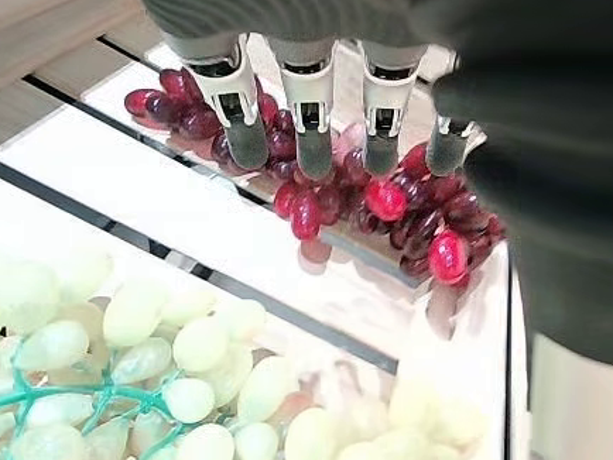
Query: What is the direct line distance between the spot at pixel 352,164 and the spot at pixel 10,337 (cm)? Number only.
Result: 20.1
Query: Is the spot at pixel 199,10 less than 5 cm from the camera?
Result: No
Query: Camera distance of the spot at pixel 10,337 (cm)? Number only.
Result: 17.5
